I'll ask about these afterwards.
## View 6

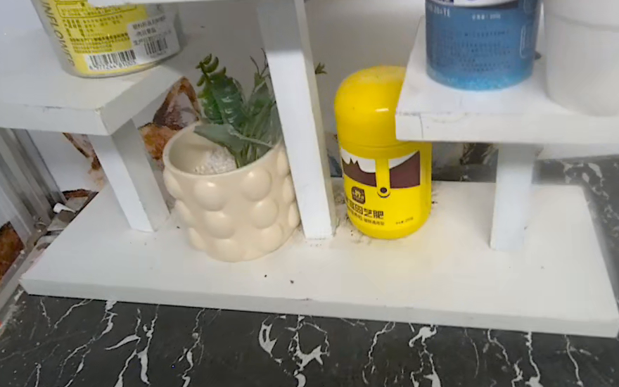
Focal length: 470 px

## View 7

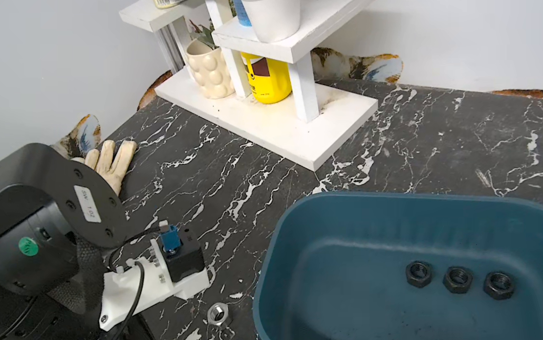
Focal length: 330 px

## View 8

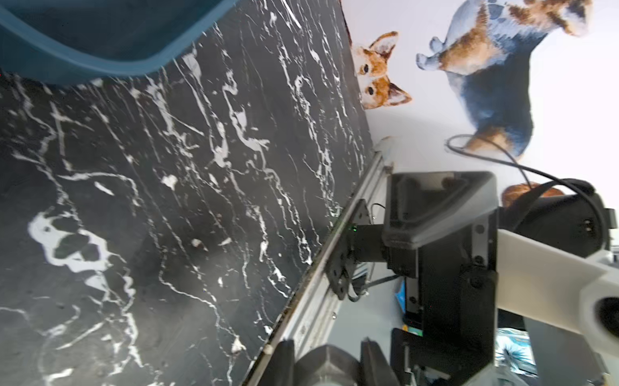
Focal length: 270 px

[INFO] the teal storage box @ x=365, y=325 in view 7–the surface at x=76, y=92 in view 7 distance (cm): 71.3
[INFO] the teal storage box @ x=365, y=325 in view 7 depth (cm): 29.5
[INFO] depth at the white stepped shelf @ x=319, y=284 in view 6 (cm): 36.1
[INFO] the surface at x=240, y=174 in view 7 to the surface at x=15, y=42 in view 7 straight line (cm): 48.7
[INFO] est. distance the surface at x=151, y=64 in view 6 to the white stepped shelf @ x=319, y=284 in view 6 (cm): 18.1
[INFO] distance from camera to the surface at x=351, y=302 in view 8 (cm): 46.1
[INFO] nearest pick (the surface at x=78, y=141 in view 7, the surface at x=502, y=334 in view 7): surface at x=502, y=334 in view 7
